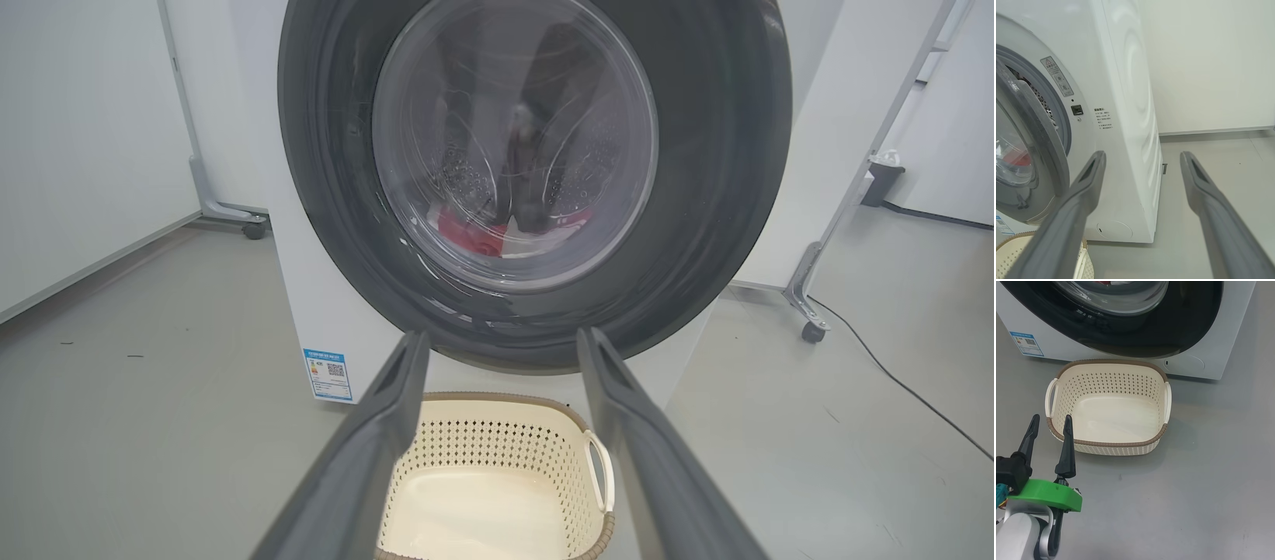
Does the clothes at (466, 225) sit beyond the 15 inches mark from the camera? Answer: yep
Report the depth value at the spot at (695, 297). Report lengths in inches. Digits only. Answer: 13.7
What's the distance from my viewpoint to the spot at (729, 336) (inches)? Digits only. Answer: 37.3
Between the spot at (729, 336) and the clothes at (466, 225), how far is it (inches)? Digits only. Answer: 31.5
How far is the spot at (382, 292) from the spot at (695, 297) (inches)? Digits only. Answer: 13.0
